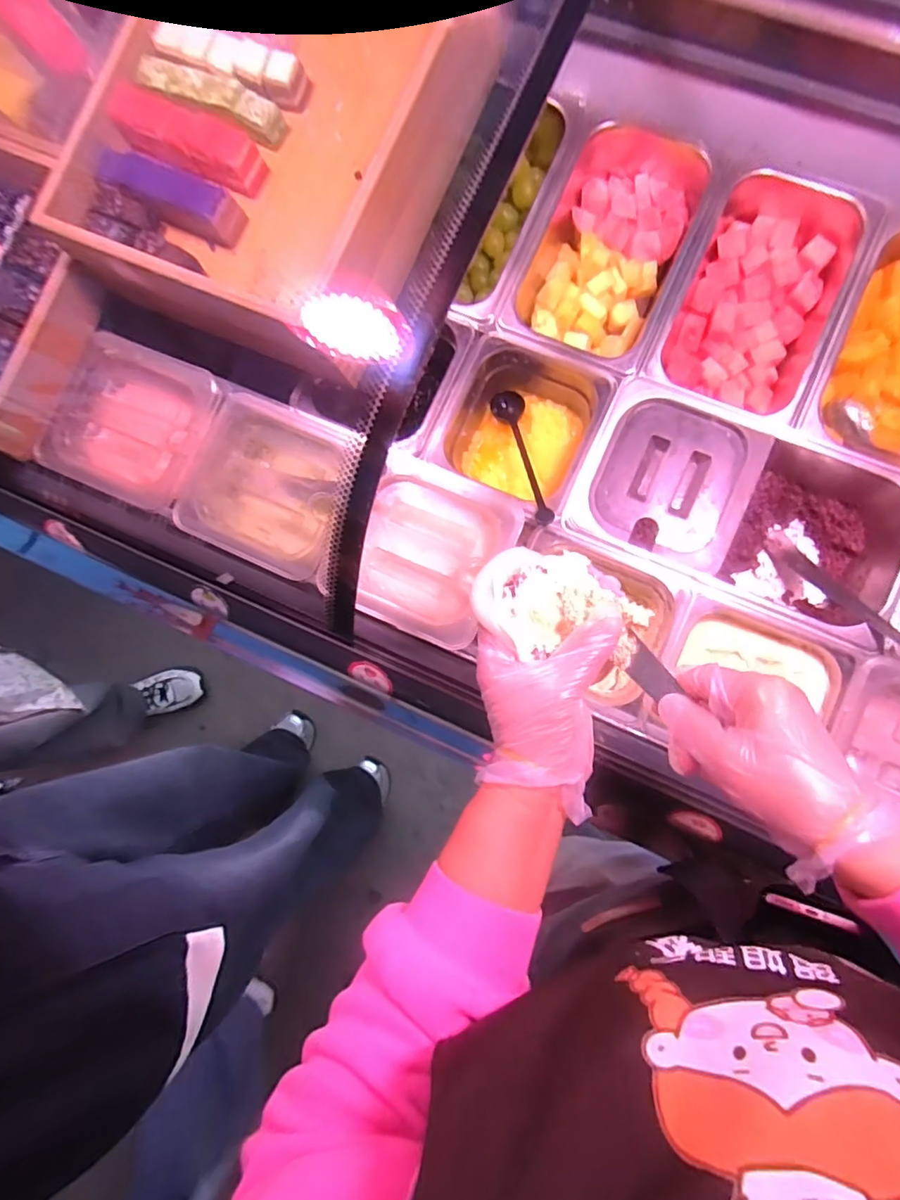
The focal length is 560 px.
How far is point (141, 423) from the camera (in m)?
0.60
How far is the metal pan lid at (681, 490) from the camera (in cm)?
55.9
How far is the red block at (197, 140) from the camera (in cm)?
53.6
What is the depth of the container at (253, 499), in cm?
62.2
